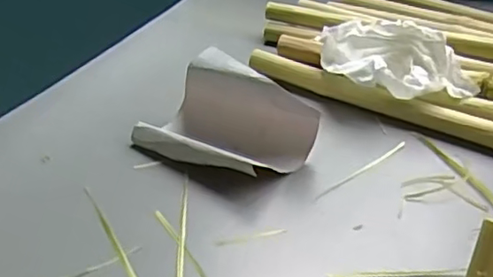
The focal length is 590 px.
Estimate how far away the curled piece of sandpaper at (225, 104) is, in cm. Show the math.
Endpoints: (185, 75), (312, 149)
Actual size: about 10.6 cm
Apparent size = sqrt((312 - 185)^2 + (149 - 75)^2) = 147 px
Distance from the camera = focal length * actual size / apparent size = 590 * 10.6 / 147 = 42.5 cm
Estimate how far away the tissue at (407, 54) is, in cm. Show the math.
Endpoints: (316, 38), (479, 92)
Actual size: about 14.0 cm
Apparent size = sqrt((479 - 316)^2 + (92 - 38)^2) = 172 px
Distance from the camera = focal length * actual size / apparent size = 590 * 14.0 / 172 = 48.0 cm
